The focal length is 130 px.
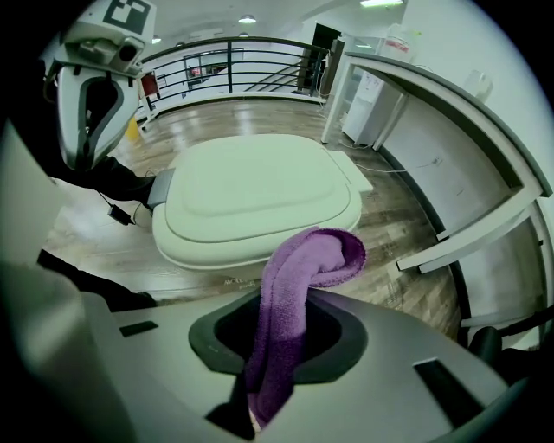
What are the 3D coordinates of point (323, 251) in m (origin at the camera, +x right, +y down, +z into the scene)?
(0.034, 0.022, 0.097)

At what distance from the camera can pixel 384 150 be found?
1.066 metres

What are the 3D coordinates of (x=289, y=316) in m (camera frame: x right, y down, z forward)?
(0.006, 0.055, 0.067)

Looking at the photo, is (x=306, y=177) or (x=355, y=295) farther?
(x=355, y=295)

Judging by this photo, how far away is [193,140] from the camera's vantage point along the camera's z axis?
88.9cm

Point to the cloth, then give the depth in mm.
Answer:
(299, 294), 75 mm

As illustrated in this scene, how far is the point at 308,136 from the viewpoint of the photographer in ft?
3.477

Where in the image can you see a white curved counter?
[472, 174]

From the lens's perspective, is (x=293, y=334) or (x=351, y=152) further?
(x=351, y=152)

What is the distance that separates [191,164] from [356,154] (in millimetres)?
1308

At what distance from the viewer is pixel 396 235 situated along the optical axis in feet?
2.072

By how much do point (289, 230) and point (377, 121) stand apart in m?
1.568

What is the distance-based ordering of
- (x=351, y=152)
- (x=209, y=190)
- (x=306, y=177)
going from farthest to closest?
(x=351, y=152), (x=306, y=177), (x=209, y=190)

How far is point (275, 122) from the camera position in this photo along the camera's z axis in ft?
3.772

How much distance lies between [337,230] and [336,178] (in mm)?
92

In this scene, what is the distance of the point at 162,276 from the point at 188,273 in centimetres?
12.6

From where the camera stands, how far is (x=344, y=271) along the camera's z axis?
10.0 centimetres

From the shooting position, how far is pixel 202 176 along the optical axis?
0.464 ft

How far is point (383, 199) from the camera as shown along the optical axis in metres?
0.764
